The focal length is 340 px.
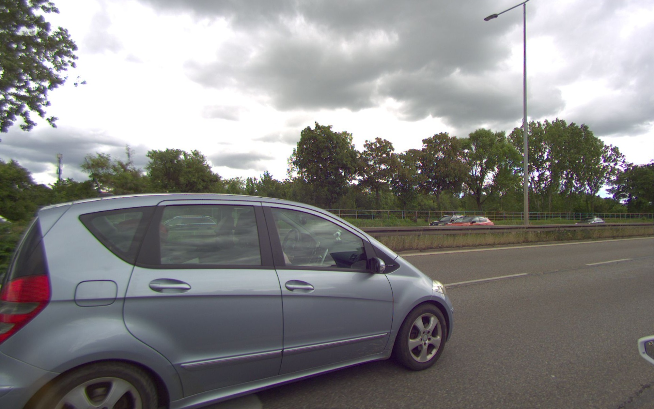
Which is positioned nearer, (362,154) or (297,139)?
(297,139)

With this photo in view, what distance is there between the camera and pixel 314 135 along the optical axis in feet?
119

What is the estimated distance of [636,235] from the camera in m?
19.0

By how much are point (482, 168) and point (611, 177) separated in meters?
49.4

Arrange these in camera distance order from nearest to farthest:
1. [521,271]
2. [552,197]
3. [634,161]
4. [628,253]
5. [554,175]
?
[521,271]
[628,253]
[554,175]
[552,197]
[634,161]

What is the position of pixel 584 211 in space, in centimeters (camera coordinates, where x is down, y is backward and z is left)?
(78, -6710, -5091)

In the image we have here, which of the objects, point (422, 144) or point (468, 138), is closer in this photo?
point (422, 144)

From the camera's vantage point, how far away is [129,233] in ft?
7.14

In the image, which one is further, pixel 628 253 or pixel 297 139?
pixel 297 139

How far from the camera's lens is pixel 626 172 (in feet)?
249

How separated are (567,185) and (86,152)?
239 ft

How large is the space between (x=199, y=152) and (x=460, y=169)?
31757 millimetres

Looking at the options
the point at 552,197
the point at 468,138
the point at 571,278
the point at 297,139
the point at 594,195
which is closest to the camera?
the point at 571,278

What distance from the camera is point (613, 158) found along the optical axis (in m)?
63.5

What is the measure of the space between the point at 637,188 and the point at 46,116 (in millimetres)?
102163

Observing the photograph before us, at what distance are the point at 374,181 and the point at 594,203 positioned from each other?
2349 inches

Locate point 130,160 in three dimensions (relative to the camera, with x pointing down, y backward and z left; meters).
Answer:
(-3.90, -29.32, 17.36)

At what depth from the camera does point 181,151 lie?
2429 centimetres

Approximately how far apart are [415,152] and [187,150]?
2969 cm

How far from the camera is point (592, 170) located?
6475 centimetres

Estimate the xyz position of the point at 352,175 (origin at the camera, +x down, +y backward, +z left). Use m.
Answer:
(-4.02, -43.88, -2.97)

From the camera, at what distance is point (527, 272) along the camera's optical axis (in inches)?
303

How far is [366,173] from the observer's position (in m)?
40.7
